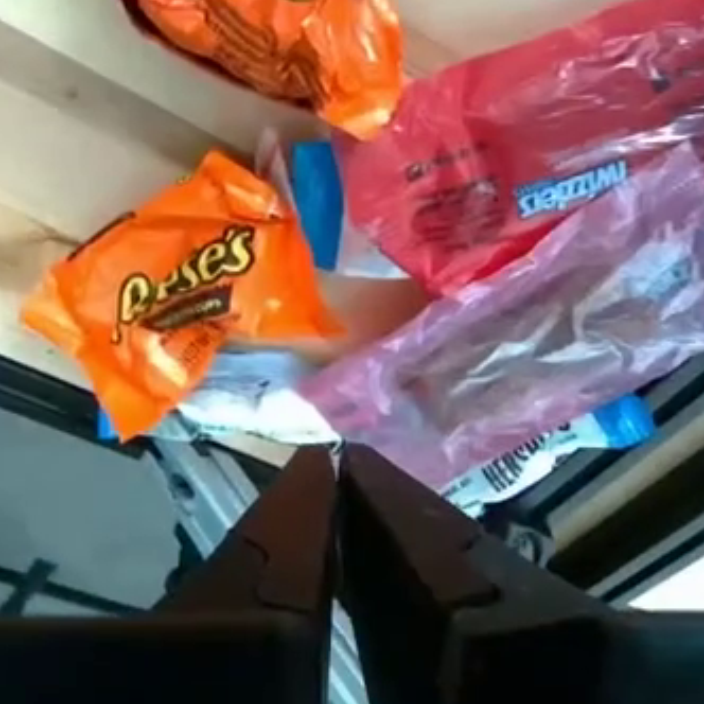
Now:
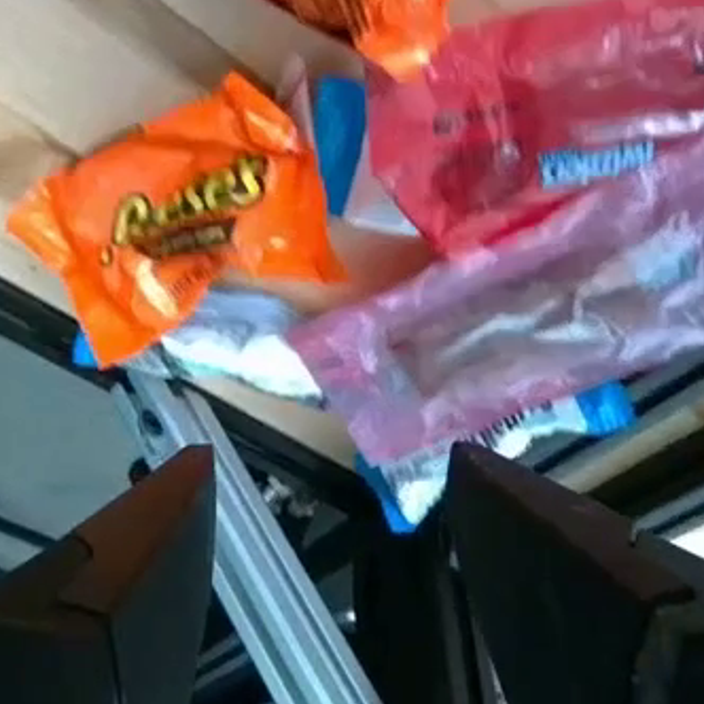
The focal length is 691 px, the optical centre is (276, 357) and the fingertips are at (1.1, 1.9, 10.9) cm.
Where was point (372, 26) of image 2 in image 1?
[331, 95]
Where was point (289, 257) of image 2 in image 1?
[286, 316]
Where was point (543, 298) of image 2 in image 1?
[542, 322]
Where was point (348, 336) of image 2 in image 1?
[359, 381]
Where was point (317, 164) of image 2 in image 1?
[300, 225]
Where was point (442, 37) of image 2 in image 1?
[400, 94]
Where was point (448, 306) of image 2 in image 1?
[451, 342]
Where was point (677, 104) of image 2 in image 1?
[642, 122]
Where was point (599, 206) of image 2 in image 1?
[581, 228]
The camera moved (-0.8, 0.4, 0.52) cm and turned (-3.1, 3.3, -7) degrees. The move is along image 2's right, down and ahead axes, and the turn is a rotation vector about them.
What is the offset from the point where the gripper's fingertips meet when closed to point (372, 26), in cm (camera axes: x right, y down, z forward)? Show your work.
In image 1: (331, 95)
Lens distortion: small
Corrected for the turn = (331, 95) rotated by (3.1, -3.3, 7) degrees = (326, 59)
Disparity in x = 326 - 372 = -46 px
Pixels from centre = 326 - 276 = 50 px
Depth = (focal length × move right - pixels from centre × move ahead) / disparity = (691 × (-0.8) - 50 × 0.52) / (-46) = (-552.8 - 26) / (-46) = -578.8 / (-46) = 12.6 cm
Right of the camera = (x - centre x) × depth / focal length = (372 - 276) × 12.6 / 691 = 1.8 cm
Down from the camera = (y - centre y) × depth / focal length = (26 - 357) × 12.6 / 691 = -6.0 cm
From the fingertips = (right, down, depth) - fingertips = (1.8, -6.0, 12.6) - (1.1, 1.9, 10.9) = (0.7, -7.9, 1.7) cm
Between the fingers? no
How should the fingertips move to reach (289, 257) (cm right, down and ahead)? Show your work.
In image 1: (286, 316)
Lens distortion: small
Corrected for the turn = (286, 316) rotated by (3.1, -3.3, 7) degrees = (253, 277)
Disparity in x = 253 - 289 = -36 px
Pixels from centre = 253 - 276 = -23 px
Depth = (focal length × move right - pixels from centre × move ahead) / disparity = (691 × (-0.8) - (-23) × 0.52) / (-36) = (-552.8 - (-11.96)) / (-36) = -540.84 / (-36) = 15.0 cm
Right of the camera = (x - centre x) × depth / focal length = (289 - 276) × 15.0 / 691 = 0.3 cm
Down from the camera = (y - centre y) × depth / focal length = (257 - 357) × 15.0 / 691 = -2.2 cm
From the fingertips = (right, down, depth) - fingertips = (0.3, -2.2, 15.0) - (1.1, 1.9, 10.9) = (-0.8, -4.1, 4.1) cm
Between the fingers? no
